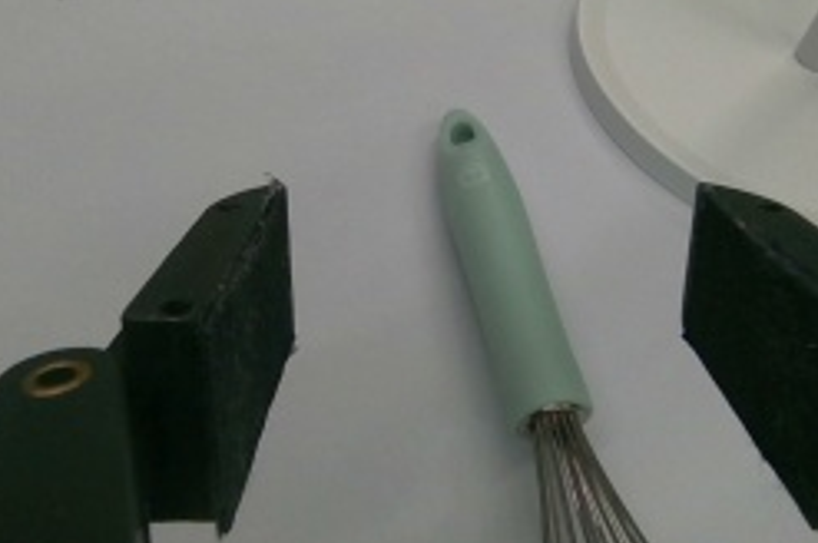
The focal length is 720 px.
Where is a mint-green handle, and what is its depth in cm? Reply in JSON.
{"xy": [538, 375], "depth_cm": 18.4}
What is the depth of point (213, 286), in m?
0.075
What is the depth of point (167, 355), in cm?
7.0
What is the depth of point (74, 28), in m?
0.300
